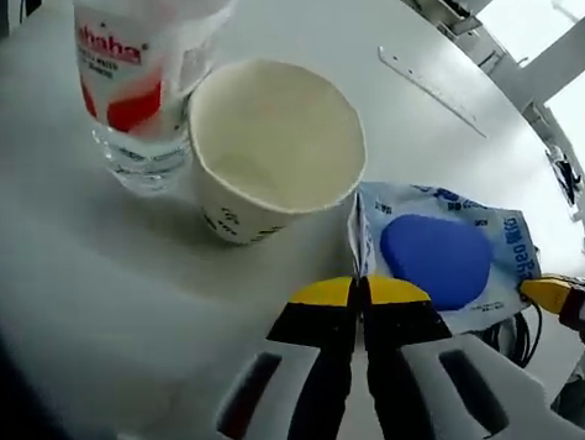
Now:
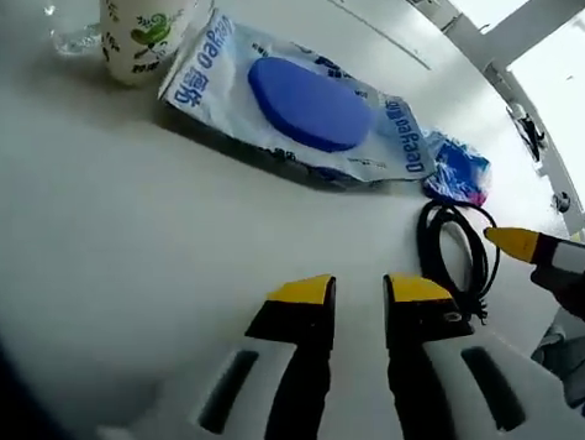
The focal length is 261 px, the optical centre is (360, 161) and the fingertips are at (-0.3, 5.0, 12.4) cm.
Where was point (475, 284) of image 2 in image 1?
[517, 354]
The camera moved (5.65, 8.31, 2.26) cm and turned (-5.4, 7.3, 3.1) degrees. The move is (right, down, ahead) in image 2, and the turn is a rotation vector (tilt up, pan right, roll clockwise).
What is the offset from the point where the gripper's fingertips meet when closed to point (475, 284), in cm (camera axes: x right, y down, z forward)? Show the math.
Same point in image 1: (517, 354)
Lens distortion: too large to triangulate
Depth by eye ≈ 22.0 cm
Right of the camera ≈ 11.5 cm
Down from the camera ≈ 12.3 cm
From the fingertips = (right, down, depth) - fingertips = (11.5, 12.3, 22.0) - (-0.3, 5.0, 12.4) = (11.8, 7.3, 9.6) cm
If I closed now, would that point be between the fingertips? no
